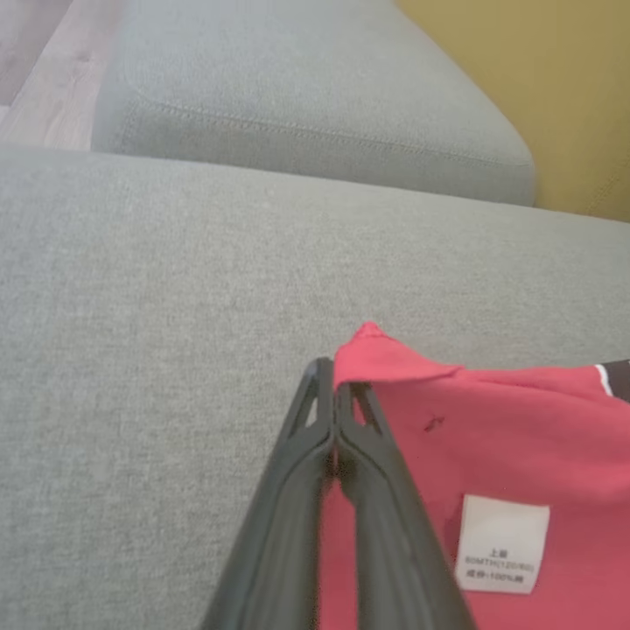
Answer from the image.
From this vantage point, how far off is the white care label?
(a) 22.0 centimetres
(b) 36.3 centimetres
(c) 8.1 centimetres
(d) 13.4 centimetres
(d)
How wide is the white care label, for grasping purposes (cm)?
2.8 centimetres
